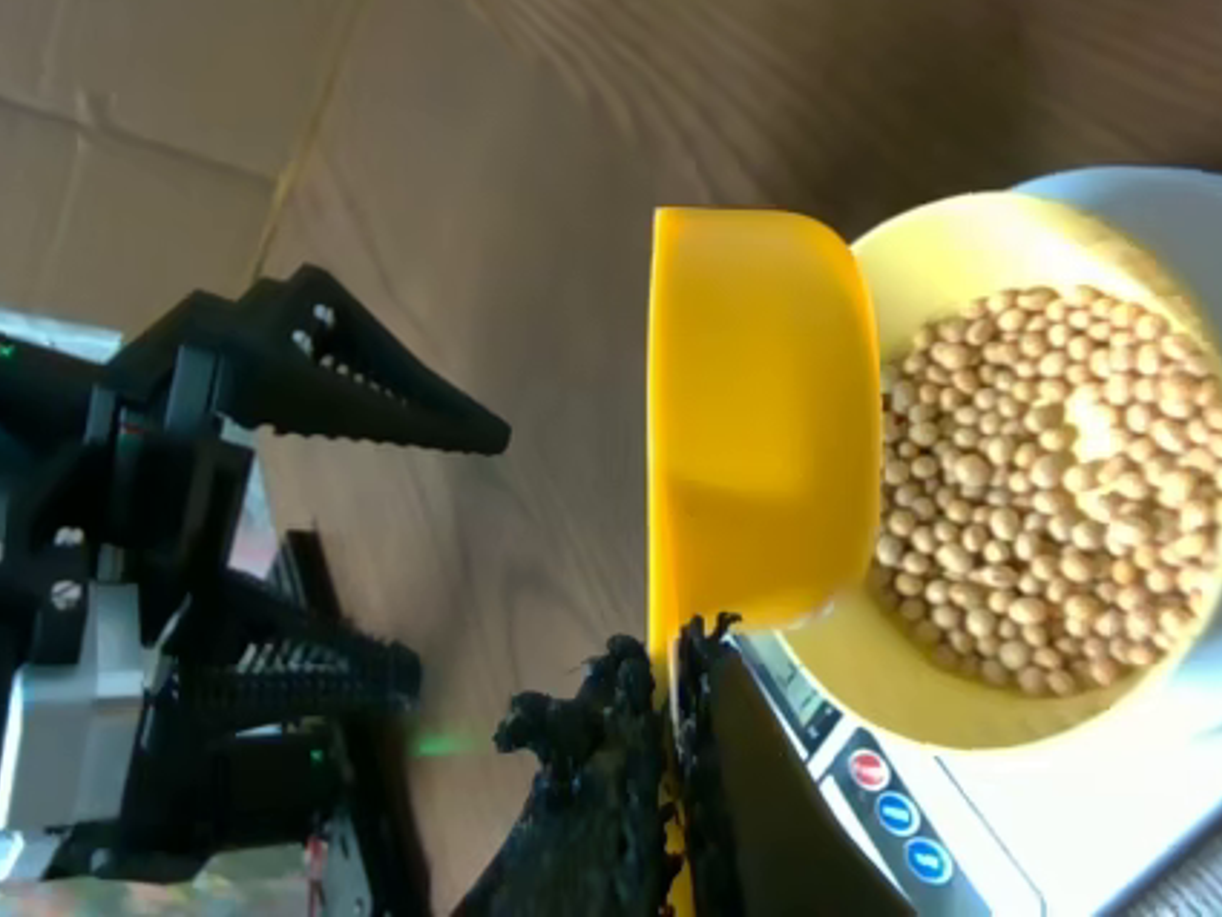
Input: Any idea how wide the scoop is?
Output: 3 cm
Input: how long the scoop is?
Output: 6 cm
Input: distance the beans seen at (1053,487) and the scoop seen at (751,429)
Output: 12 cm
